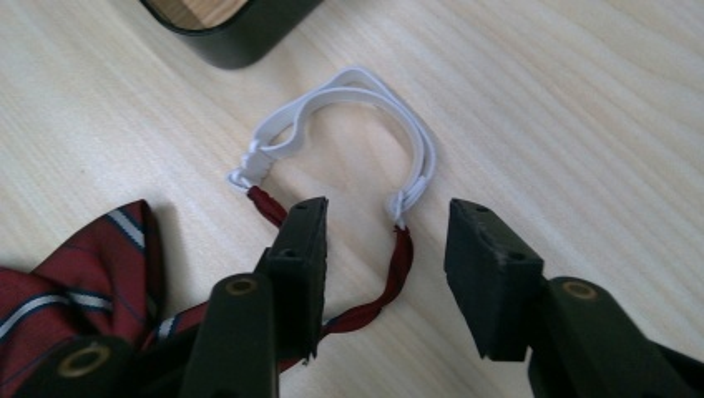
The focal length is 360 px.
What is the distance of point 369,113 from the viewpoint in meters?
0.142

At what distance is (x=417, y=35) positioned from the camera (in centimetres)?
14.3

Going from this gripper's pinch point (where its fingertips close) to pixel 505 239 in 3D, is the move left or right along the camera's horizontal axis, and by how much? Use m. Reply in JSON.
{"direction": "right", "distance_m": 0.024}

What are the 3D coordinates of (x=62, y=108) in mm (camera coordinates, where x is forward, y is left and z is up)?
(148, 120, 37)

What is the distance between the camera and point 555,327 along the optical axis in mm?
62

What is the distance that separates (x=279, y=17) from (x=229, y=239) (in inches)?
3.36

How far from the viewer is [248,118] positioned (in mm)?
144

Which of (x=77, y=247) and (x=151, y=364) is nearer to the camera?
(x=151, y=364)

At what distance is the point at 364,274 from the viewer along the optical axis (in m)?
0.139

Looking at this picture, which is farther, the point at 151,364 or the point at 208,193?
the point at 208,193

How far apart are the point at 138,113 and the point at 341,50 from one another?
0.086 meters

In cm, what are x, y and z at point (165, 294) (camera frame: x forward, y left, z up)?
(14.1, 7.3, -3.8)

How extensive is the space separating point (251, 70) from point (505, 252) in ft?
0.394

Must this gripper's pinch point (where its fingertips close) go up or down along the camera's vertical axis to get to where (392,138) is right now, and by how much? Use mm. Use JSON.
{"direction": "up", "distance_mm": 30}

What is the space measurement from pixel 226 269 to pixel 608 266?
0.479 feet

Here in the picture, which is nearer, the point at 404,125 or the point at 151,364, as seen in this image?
the point at 151,364

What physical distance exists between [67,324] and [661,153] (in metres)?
0.229

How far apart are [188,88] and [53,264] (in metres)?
0.086

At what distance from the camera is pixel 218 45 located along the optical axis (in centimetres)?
12.3

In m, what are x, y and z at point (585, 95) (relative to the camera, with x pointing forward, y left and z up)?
(0.139, -0.091, 0.040)

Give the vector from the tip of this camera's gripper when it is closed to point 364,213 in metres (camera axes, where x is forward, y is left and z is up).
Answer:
(0.028, 0.004, 0.001)

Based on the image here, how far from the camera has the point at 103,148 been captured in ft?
0.480

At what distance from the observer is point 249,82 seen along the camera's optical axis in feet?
0.476

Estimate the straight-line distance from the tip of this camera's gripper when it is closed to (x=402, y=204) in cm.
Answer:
2.7

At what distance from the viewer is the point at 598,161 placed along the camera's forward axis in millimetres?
138
